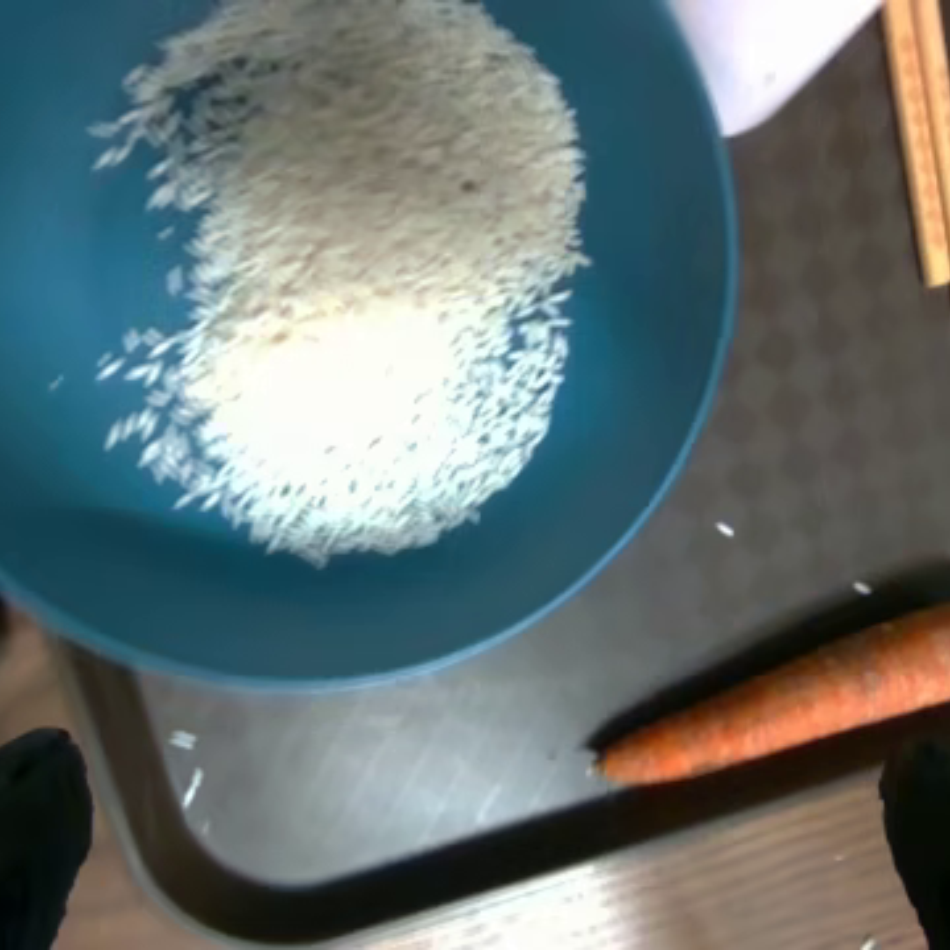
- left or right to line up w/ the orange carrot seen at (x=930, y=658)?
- right
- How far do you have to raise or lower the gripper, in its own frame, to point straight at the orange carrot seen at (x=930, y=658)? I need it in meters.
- 0.086 meters down
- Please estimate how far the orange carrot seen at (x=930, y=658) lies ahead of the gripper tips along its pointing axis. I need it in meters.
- approximately 0.131 meters
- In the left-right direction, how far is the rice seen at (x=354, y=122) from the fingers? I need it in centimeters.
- 3.6 centimeters to the left
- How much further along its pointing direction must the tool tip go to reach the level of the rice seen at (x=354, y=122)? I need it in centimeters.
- approximately 18.1 centimeters
